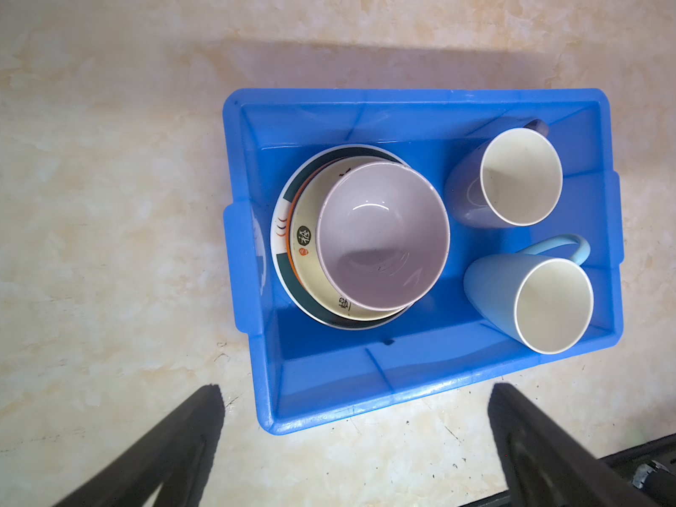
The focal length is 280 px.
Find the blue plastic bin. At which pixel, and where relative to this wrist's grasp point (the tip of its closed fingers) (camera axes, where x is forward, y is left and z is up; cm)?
(339,397), offset (14.3, 0.2, -6.3)

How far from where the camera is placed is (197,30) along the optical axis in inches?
11.26

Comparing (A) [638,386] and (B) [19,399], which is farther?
(A) [638,386]

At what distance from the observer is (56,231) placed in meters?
0.275

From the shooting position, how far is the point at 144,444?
2.81 inches

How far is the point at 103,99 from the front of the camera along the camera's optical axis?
10.84 inches

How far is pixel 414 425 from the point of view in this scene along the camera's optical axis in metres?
0.352

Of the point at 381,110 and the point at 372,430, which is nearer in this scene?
the point at 381,110

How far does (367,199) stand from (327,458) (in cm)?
27.9

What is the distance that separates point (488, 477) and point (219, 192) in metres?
0.471

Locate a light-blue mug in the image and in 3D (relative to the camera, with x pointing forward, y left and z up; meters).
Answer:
(553, 302), at (0.278, -0.219, -0.047)

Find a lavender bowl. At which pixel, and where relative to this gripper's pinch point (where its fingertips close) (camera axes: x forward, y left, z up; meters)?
(382, 235), offset (0.185, -0.041, 0.065)

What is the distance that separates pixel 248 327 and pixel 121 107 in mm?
239

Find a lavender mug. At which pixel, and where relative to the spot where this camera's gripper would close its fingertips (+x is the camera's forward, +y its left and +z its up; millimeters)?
(520, 175), offset (207, -199, 128)

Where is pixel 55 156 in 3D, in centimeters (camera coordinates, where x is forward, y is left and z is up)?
(27.1, 25.8, 8.3)

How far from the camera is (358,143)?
31.5 cm

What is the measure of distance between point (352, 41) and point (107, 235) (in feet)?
1.038

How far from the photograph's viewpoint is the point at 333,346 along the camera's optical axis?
324mm

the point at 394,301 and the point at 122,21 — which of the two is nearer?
the point at 394,301

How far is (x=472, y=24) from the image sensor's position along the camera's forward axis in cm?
33.8

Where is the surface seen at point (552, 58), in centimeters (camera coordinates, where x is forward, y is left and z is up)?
(36.1, -29.2, 24.7)
